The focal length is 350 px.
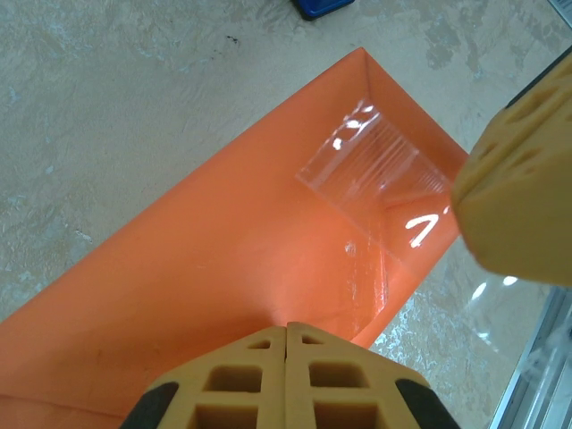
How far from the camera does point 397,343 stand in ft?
0.904

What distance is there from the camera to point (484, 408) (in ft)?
0.962

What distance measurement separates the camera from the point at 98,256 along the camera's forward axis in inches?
3.32

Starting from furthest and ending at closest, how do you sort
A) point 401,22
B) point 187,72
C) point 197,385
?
point 401,22 > point 187,72 > point 197,385

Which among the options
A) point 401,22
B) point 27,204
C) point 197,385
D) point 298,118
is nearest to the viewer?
point 197,385

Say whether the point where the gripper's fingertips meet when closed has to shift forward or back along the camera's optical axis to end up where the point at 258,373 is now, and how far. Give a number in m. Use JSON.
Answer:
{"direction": "back", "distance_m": 0.023}

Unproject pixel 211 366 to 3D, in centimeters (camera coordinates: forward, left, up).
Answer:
(7.0, 1.4, -3.1)

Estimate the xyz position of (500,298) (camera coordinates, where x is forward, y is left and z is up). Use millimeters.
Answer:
(319, -201, -80)

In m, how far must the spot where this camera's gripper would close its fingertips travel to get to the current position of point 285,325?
0.003

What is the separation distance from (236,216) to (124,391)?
4.9 cm

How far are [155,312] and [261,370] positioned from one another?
3.1 centimetres

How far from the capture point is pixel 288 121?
108 millimetres

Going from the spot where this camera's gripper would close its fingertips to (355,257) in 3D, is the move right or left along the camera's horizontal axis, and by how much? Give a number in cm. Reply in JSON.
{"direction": "right", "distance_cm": 2.1}

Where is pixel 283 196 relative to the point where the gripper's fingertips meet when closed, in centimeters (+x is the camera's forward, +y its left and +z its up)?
(0.7, 0.0, 3.9)

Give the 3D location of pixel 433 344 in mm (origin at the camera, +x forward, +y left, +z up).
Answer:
(287, -126, -110)

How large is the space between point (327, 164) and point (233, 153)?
0.094 feet

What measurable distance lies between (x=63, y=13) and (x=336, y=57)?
8.20 inches

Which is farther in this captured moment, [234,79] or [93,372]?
[234,79]

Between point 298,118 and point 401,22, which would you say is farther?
point 401,22

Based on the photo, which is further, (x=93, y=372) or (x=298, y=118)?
(x=298, y=118)

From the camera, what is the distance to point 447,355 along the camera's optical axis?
0.289 metres

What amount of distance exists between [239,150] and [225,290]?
40 mm

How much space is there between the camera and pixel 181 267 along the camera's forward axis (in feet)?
0.289

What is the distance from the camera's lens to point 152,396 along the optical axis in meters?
0.060

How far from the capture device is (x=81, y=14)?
238 millimetres

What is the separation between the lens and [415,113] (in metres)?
0.121

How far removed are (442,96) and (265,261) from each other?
317mm
